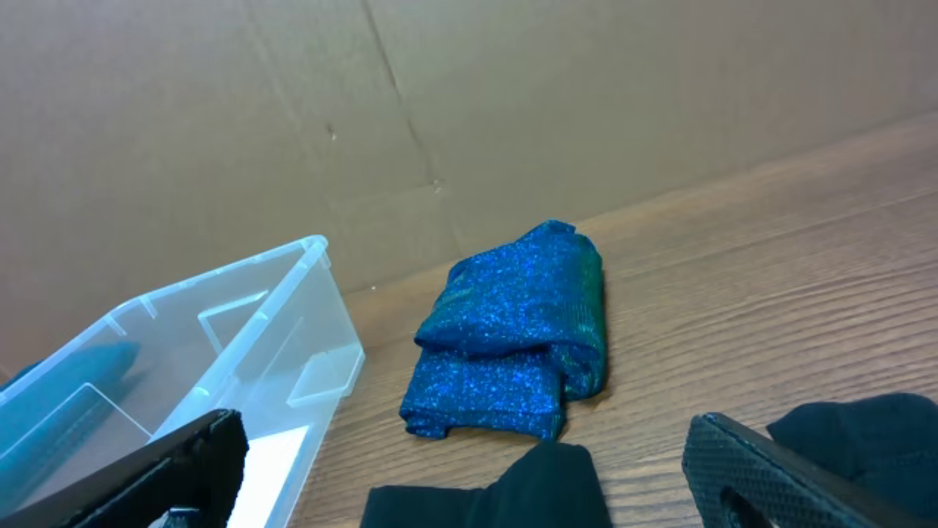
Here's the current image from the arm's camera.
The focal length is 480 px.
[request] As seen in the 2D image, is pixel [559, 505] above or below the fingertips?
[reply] below
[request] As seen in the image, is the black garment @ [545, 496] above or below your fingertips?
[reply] below
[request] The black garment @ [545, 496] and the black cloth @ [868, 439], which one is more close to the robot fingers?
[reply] the black garment
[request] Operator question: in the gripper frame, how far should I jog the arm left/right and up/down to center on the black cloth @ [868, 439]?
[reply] right: 8.2 inches, down: 4.4 inches
